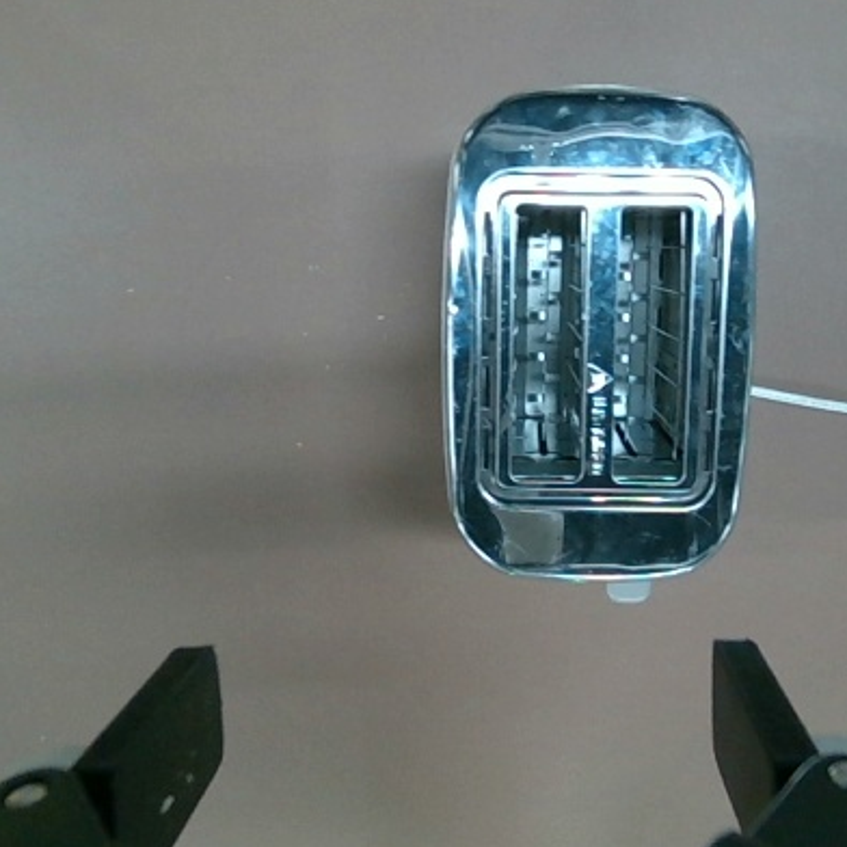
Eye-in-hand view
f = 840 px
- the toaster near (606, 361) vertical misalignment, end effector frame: up 2.6 centimetres
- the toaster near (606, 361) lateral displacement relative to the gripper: right 5.5 centimetres
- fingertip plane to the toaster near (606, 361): 25.5 centimetres
